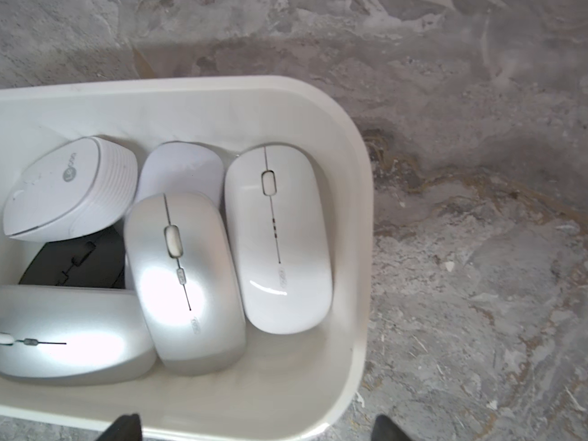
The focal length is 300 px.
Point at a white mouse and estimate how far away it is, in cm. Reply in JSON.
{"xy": [277, 236], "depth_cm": 17.6}
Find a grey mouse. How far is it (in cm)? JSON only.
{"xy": [181, 264], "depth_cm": 16.8}
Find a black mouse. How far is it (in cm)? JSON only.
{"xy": [81, 262], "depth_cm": 20.3}
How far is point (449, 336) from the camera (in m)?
0.194
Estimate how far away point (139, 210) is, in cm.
16.9
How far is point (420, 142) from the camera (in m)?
0.191
